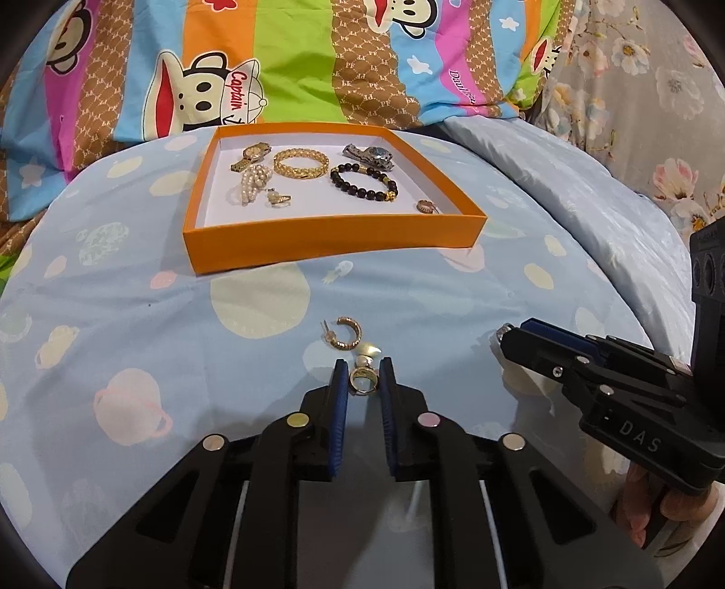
Question: Identify the one closer to the camera: the pale blue sheet at (136, 290) or the spot at pixel (326, 464).
Answer: spot at pixel (326, 464)

Question: The orange box at (335, 243) and the pearl at (362, 378): which of them is farther from the lens?
Answer: orange box

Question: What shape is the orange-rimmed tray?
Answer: Rectangular, with low sides

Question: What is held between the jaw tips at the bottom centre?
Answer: It is a gold-coloured ring-shaped piece of jewelry.

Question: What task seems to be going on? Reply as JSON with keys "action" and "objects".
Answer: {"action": "picking up and sorting", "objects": "jewelry"}

Question: How far away from the viewer does the spot at pixel (176, 458) sit, in centimetres? Number only.
Answer: 8.5

Question: Which is nearer to us in this shot, the spot at pixel (326, 335) or the spot at pixel (434, 197)?
Answer: spot at pixel (326, 335)

